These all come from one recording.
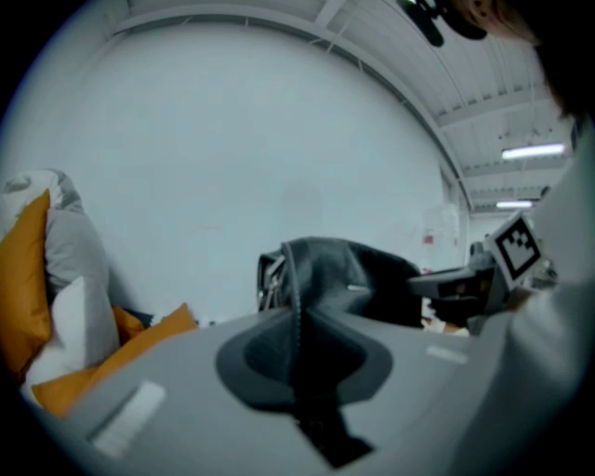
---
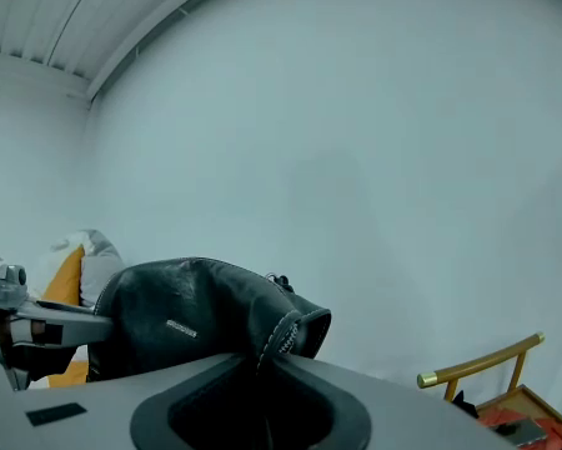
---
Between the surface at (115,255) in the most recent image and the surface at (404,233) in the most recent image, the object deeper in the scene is the surface at (115,255) in the most recent image.
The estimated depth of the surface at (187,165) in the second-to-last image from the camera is 15.6 inches.
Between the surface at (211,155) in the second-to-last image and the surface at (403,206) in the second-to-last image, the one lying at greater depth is the surface at (403,206) in the second-to-last image.
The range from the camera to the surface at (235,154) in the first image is 18.3 inches.
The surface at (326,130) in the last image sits 19.7 inches from the camera.
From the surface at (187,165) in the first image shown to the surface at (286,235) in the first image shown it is 18.4 inches.
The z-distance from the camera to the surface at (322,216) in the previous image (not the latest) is 24.3 inches.
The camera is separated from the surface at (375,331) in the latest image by 15.9 inches.
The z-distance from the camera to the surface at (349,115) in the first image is 27.0 inches.
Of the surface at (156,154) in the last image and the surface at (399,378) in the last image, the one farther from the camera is the surface at (156,154) in the last image.
